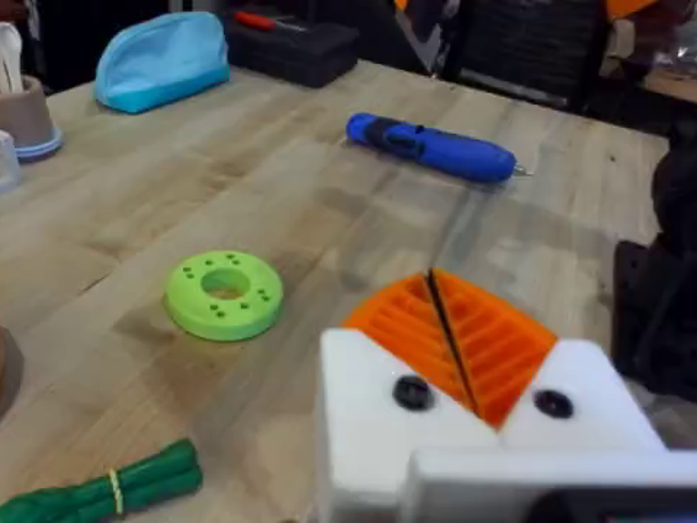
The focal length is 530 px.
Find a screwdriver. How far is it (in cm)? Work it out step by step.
Pixel: (430, 146)
Opposite edges: (346, 129), (514, 170)
Size in pixels = sqrt((514 - 346)^2 + (170 - 129)^2) = 173 px
Actual size ≈ 20.3 cm
Depth = focal length * actual size / size in pixels = 530 * 20.3 / 173 = 62.2 cm
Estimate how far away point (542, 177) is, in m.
0.656
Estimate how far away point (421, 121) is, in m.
0.761
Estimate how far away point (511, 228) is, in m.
0.550
